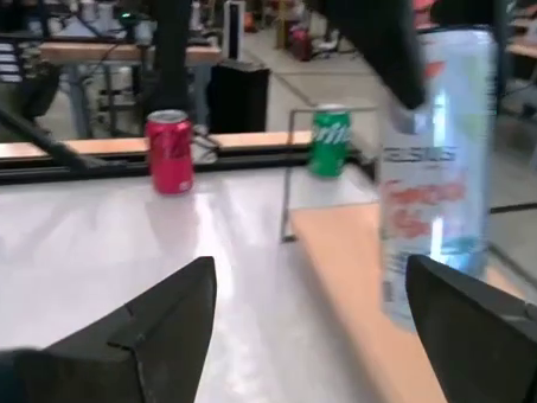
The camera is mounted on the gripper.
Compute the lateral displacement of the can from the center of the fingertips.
Right by 6.8 cm
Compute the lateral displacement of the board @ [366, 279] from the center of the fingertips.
Right by 8.3 cm
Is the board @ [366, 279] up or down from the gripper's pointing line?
Down
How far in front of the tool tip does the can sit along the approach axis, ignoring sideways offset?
About 8.8 cm
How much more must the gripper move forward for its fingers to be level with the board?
About 25.7 cm
